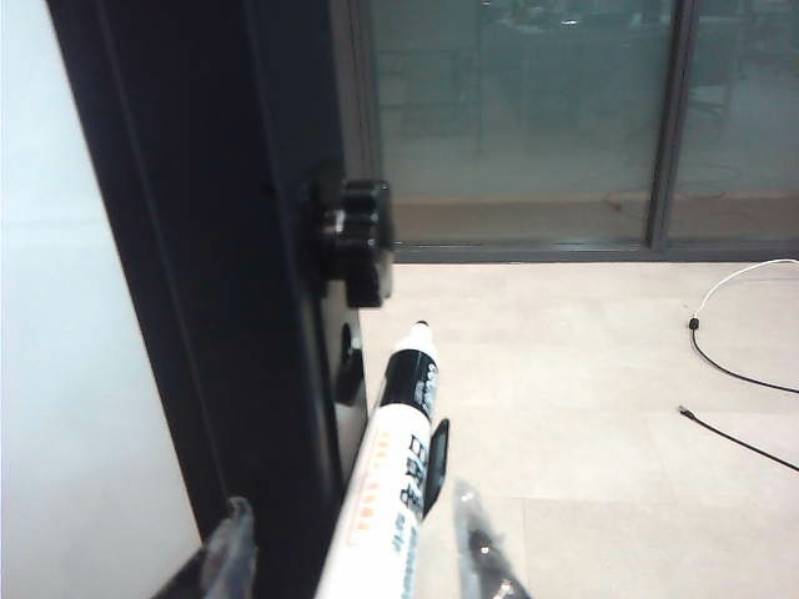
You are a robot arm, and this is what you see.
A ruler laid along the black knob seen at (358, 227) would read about 0.021 m.
